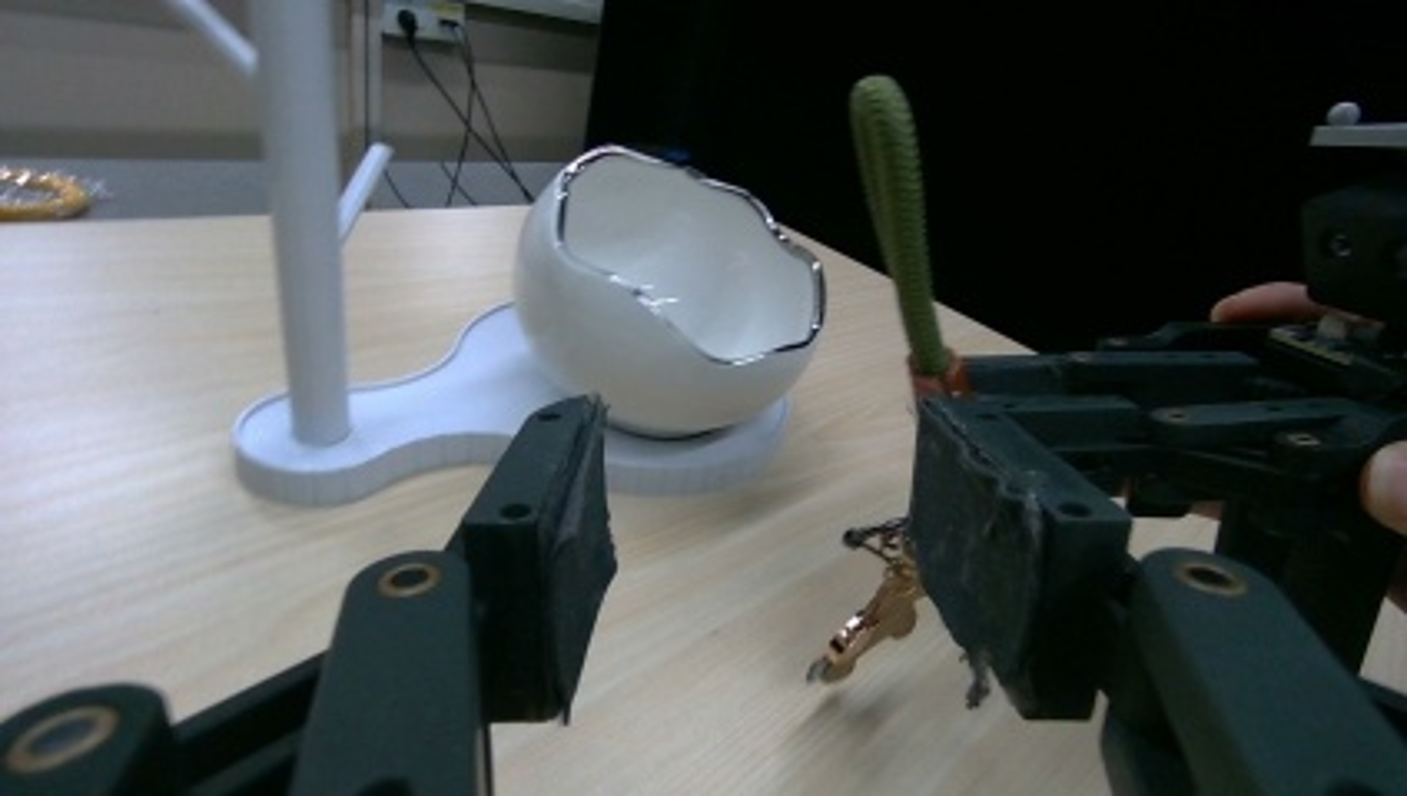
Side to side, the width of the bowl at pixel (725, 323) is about 0.123 m.
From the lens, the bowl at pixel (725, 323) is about 0.357 m away.
